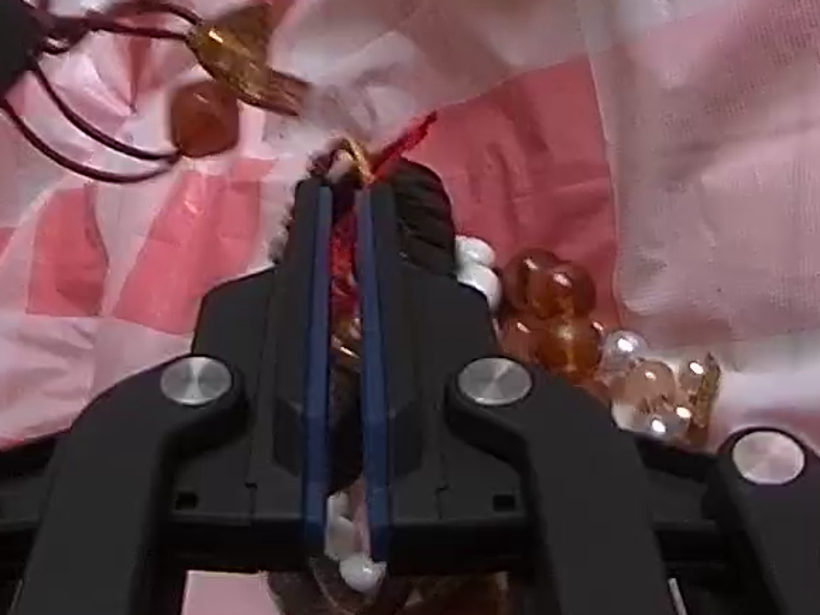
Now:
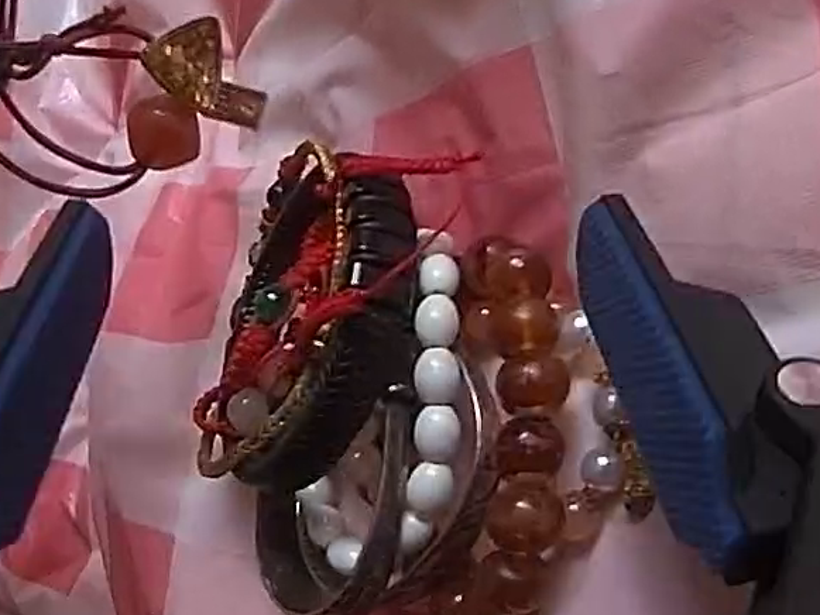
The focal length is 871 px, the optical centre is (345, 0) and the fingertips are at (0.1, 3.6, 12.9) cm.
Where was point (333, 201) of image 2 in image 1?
[369, 203]
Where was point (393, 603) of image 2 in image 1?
out of view
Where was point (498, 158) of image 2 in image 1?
[546, 169]
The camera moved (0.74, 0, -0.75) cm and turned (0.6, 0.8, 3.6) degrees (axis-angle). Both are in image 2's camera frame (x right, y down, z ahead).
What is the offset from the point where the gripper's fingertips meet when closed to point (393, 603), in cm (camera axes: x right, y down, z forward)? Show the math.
In image 1: out of view, so can't triangulate
Depth by eye: about 13.2 cm
Right of the camera: about 0.9 cm
Down from the camera: about 11.1 cm
From the fingertips = (right, down, depth) - fingertips = (0.9, 11.1, 13.2) - (0.1, 3.6, 12.9) = (0.8, 7.5, 0.3) cm
Between the fingers? no
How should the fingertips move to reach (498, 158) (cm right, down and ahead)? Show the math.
In image 1: (546, 169)
Lens distortion: small
Corrected for the turn = (546, 169) rotated by (-0.6, -0.8, -3.6) degrees = (544, 165)
Shift in x = 544 - 498 = 46 px
Pixels from centre = 544 - 345 = 199 px
Depth = (focal length * move right - pixels from centre * move ahead) / shift = (871 * 0.74 - 199 * (-0.75)) / 46 = (644.54 - (-149.25)) / 46 = 793.79 / 46 = 17.3 cm
Right of the camera = (x - centre x) * depth / focal length = (498 - 345) * 17.3 / 871 = 3.0 cm
Down from the camera = (y - centre y) * depth / focal length = (158 - 0) * 17.3 / 871 = 3.1 cm
From the fingertips = (right, down, depth) - fingertips = (3.0, 3.1, 17.3) - (0.1, 3.6, 12.9) = (2.9, -0.5, 4.4) cm
Between the fingers? no
